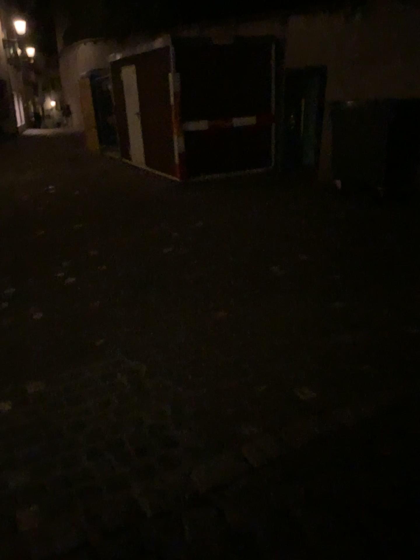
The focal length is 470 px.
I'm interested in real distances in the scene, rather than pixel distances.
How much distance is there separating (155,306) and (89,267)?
1375mm

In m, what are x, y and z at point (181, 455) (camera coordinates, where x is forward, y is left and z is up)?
(2.09, 0.12, -0.80)

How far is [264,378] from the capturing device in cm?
265

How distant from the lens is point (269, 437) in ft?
7.17

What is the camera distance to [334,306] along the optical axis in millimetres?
3477

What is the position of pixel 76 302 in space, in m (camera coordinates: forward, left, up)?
(3.87, 1.09, -0.23)

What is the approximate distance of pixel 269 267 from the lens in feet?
14.3

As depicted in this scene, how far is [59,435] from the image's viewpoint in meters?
2.24

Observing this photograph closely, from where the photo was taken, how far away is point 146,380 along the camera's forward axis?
2674 millimetres

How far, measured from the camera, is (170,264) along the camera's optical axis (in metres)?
4.63

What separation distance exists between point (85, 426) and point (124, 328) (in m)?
1.10

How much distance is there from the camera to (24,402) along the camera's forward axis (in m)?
2.50

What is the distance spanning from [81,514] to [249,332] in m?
1.65

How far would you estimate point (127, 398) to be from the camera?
2520 mm

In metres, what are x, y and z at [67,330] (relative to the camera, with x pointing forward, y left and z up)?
(3.36, 1.01, -0.40)
